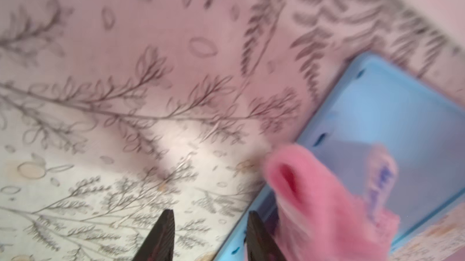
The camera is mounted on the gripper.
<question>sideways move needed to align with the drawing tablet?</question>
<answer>121 mm right to line up with the drawing tablet.</answer>
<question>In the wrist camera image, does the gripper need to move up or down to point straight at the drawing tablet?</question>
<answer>Up, in its own frame.</answer>
